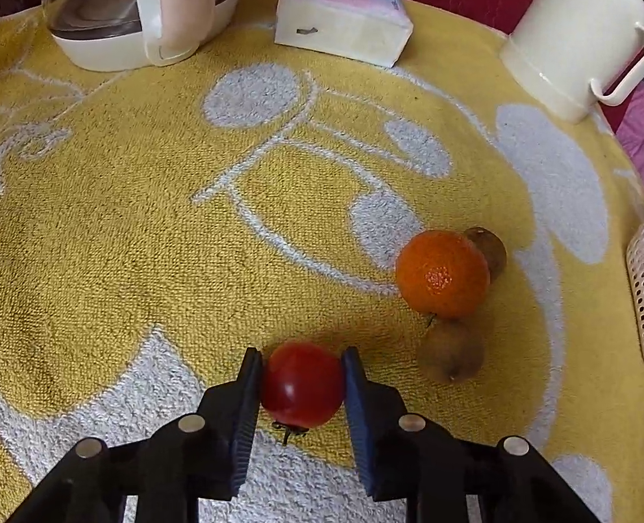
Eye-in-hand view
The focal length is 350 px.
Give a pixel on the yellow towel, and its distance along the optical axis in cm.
(107, 234), 12.9 centimeters
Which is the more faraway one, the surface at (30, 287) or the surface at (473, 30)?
It would be the surface at (473, 30).
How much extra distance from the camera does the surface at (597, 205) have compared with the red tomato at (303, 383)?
About 12.6 centimeters further away.
